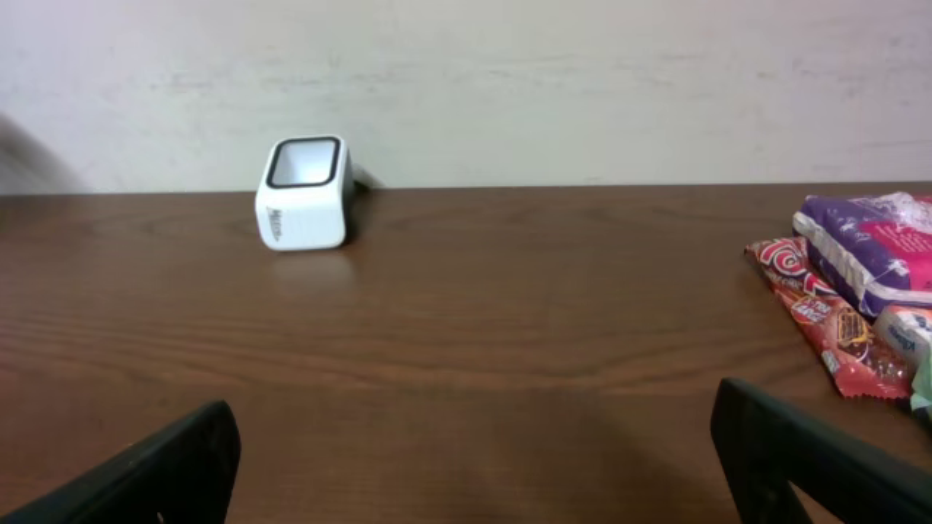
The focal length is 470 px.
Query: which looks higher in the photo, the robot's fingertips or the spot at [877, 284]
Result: The spot at [877, 284].
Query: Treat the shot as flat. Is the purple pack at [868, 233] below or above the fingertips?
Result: Above.
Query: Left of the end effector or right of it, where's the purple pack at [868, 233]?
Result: Right.
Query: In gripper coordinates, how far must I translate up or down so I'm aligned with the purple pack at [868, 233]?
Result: 0.057 metres down.
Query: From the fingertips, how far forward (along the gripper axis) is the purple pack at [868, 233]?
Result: Roughly 0.259 metres.
